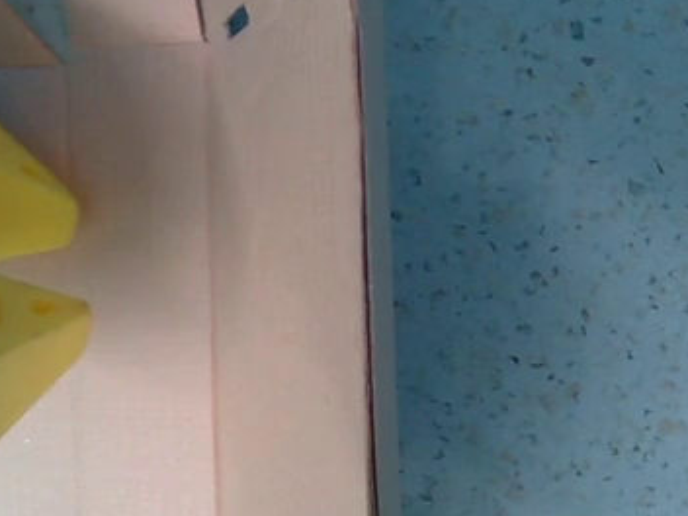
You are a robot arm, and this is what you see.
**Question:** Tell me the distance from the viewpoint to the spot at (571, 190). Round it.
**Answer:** 7 inches

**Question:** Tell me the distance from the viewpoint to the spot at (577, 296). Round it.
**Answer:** 7 inches

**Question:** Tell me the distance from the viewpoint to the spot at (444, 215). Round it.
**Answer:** 7 inches

